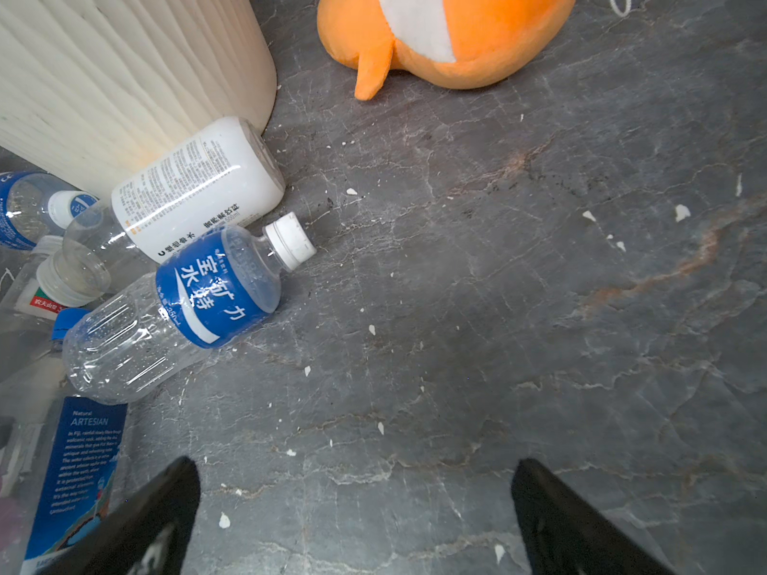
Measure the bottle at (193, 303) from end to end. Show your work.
Physical size ≈ 16.2 cm
Endpoints: (72, 384), (303, 231)
Size in pixels = √((303 - 72)² + (384 - 231)²) = 277 px
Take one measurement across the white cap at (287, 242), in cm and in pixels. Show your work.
Physical size ≈ 2.2 cm
Endpoints: (274, 251), (305, 232)
Size in pixels = √((305 - 274)² + (251 - 232)²) = 36 px
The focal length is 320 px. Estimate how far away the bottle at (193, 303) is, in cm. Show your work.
Depth = focal length × physical size / size in pixels = 320 × 16.2 / 277 = 18.7 cm
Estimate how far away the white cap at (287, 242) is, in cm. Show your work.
Depth = focal length × physical size / size in pixels = 320 × 2.2 / 36 = 19.6 cm
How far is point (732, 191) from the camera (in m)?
0.187
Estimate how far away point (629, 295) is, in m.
0.183
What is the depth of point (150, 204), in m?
0.213
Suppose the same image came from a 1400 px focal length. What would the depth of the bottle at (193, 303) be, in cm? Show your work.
Depth = focal length × physical size / size in pixels = 1400 × 16.2 / 277 = 81.9 cm
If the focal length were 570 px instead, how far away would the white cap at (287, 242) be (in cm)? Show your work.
Depth = focal length × physical size / size in pixels = 570 × 2.2 / 36 = 34.8 cm
